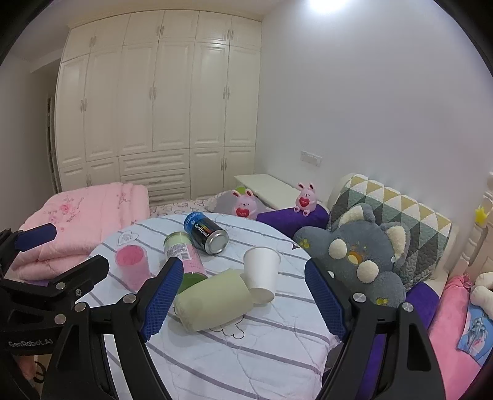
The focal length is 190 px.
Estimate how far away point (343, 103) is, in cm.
99.4
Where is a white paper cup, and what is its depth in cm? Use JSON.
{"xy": [262, 274], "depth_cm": 29.6}
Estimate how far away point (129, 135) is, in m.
1.566
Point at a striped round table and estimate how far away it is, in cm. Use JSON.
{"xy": [246, 354], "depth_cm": 21.2}
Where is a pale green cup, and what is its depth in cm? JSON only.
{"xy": [213, 303], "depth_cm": 23.4}
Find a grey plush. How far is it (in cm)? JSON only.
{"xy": [360, 255], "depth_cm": 65.4}
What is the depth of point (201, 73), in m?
1.582
